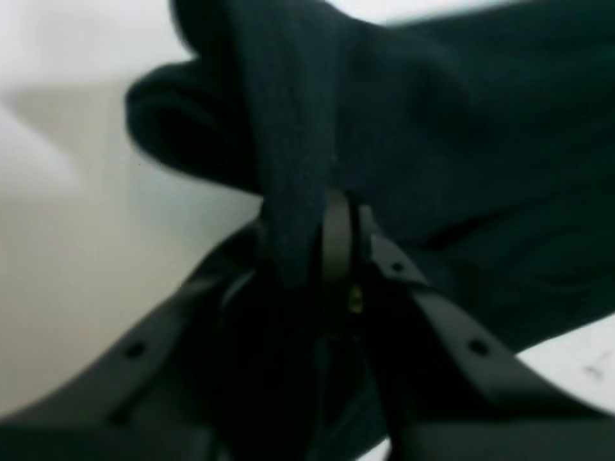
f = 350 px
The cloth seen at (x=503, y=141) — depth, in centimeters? 14.7 centimeters
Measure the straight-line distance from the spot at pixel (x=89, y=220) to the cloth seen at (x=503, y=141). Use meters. 0.179 meters
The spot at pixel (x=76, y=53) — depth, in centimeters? 13.4 centimeters
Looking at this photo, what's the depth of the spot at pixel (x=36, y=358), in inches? 6.0 inches
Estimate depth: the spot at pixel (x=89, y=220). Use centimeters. 14.7 centimeters
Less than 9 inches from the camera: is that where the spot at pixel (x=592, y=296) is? Yes
